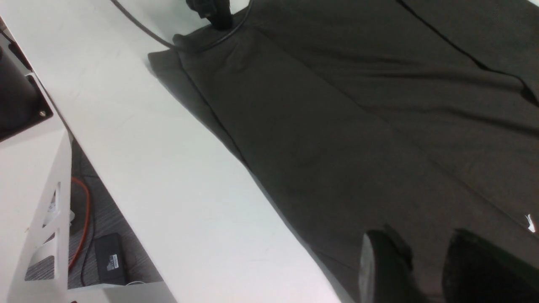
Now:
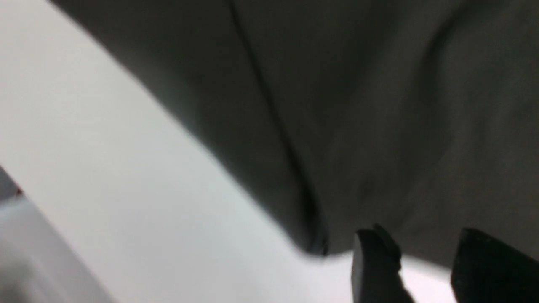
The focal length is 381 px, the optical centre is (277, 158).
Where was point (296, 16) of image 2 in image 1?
[343, 145]
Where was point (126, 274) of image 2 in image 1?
out of view
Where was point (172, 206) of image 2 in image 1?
[244, 266]
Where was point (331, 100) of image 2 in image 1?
[365, 201]
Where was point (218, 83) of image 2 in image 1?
[287, 183]
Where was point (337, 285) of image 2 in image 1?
out of view
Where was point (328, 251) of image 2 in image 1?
out of view
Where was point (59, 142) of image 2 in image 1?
[172, 212]
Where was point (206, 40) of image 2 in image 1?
[282, 155]
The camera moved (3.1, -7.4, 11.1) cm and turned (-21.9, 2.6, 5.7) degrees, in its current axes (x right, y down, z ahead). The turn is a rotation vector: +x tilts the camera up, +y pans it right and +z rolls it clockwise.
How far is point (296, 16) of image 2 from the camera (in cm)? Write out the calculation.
Match in image 1: (343, 145)
Lens distortion: small
With the camera's turn undone = (343, 145) rotated by (21.9, -2.6, -5.7) degrees = (321, -16)
Parallax in y = -16 − 16 = -32 px
Pixels from centre = -16 − 158 = -174 px
Depth = (focal length × move down − pixels from centre × move ahead) ÷ parallax = (381 × (-7.4) − (-174) × 11.1) ÷ (-32) = (-2819.4 − (-1931.4)) ÷ (-32) = -888 ÷ (-32) = 27.8 cm
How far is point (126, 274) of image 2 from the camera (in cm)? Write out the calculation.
Match in image 1: out of view, so can't triangulate
Depth ≈ 28.2 cm
